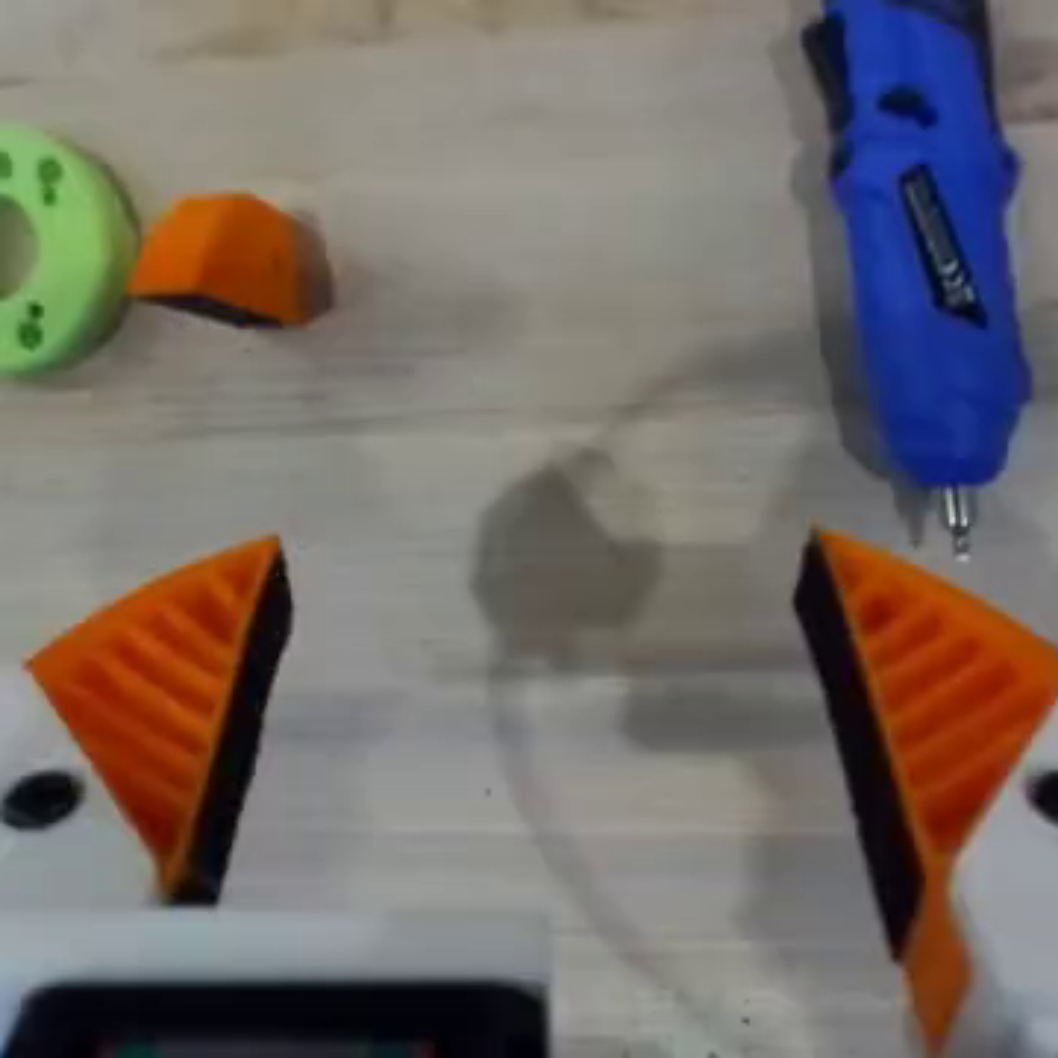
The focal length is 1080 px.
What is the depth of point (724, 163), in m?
0.361
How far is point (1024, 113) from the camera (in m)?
0.347
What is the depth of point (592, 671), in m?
0.376
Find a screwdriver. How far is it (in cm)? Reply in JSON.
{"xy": [918, 248], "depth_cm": 31.4}
